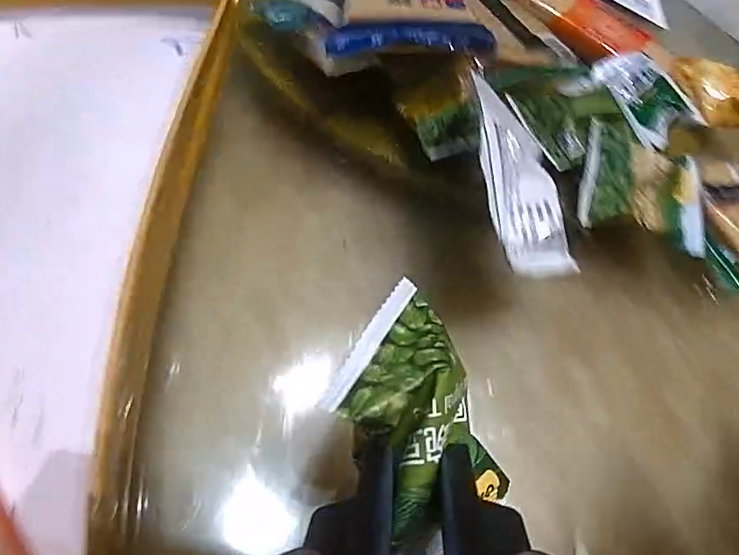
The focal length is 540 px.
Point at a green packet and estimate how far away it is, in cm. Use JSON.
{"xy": [399, 387], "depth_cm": 12.9}
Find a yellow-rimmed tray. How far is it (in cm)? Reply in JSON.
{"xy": [137, 23], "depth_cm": 20.4}
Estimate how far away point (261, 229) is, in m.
0.215
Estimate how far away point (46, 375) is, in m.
0.134
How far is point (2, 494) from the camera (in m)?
0.114
